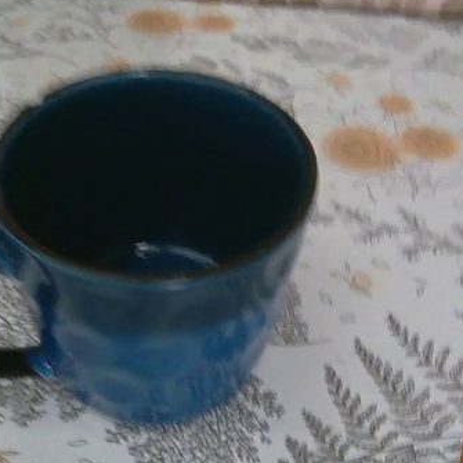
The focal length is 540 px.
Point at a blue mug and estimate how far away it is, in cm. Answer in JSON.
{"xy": [151, 194], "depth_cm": 19.8}
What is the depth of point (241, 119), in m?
0.167
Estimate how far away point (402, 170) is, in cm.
28.1
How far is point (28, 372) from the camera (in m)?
0.171
